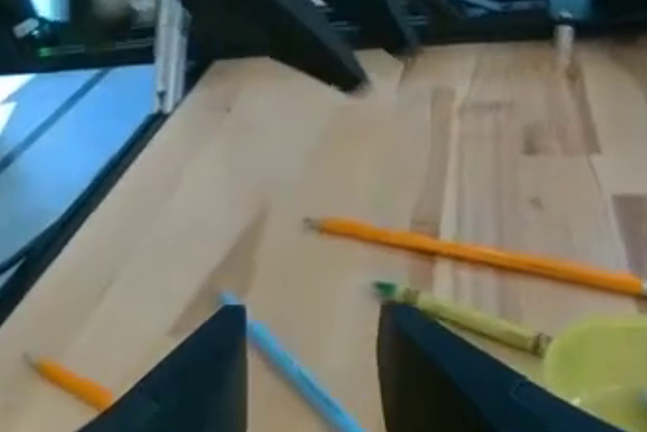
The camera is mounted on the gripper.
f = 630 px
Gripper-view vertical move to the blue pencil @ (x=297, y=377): down
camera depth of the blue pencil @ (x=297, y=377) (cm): 27.5
